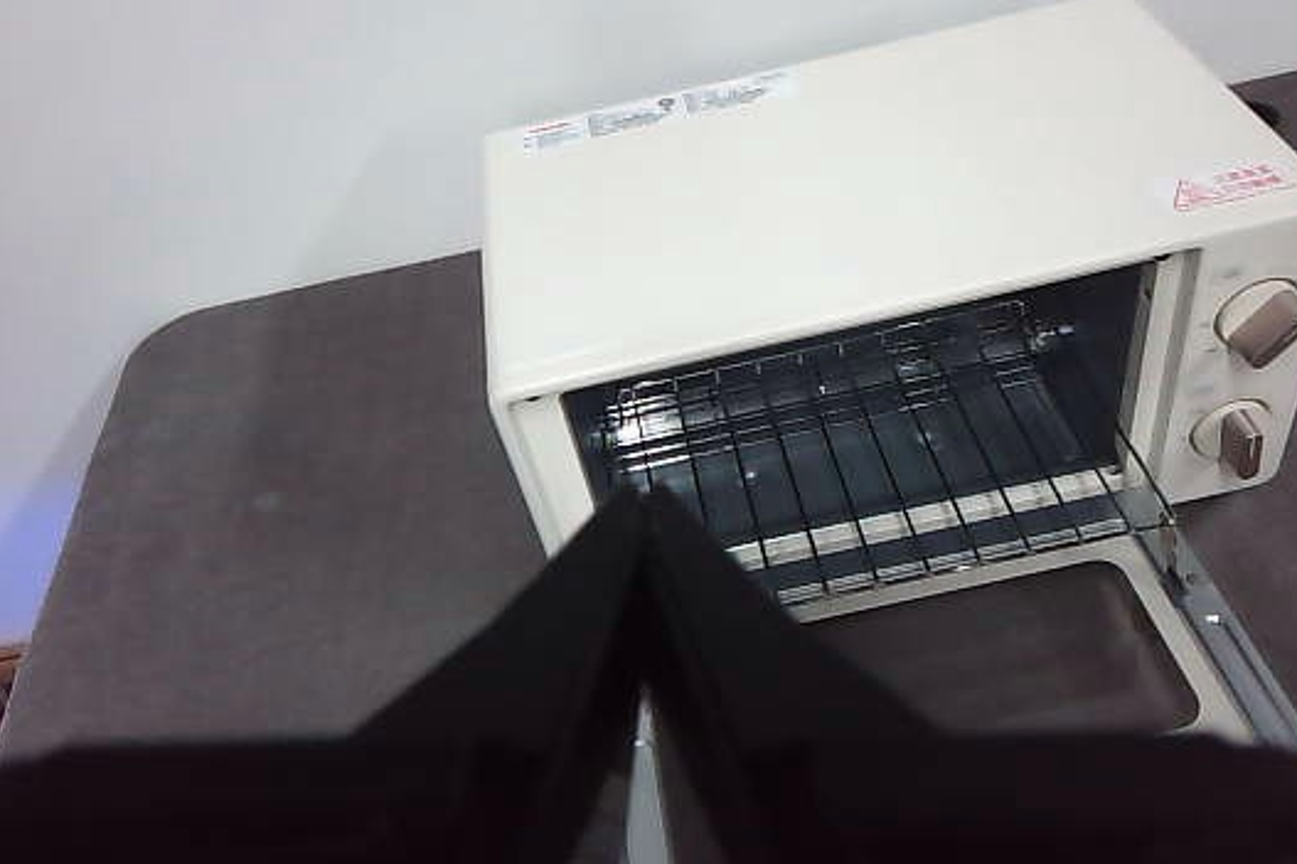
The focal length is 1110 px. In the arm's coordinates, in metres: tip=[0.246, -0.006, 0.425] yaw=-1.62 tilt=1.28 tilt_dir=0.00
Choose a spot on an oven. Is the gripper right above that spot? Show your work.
Oven: pixel (869, 185)
Going straight down, the gripper lands: below the picture
Gap right in the picture ≈ 0.074 m
Gap up in the picture ≈ 0.361 m
Picture right, in the arm's axes = (cos(yaw), sin(yaw)) = (cos(-1.62), sin(-1.62)) = (-0.049, -0.999)
Picture up, in the arm's axes = (-sin(yaw), cos(yaw)) = (0.999, -0.049)
Move = gap right × picture right + gap up × picture up = 0.074 × (-0.049, -0.999) + 0.361 × (0.999, -0.049) = (0.357, -0.092) m
New position = tip + move = (0.246, -0.006) + (0.357, -0.092) = (0.603, -0.098) m
Distance to move = √(0.357² + (-0.092)²) = 0.369 m
Lined up (within 0.02 m)? 0.369 ≥ 0.02, so no
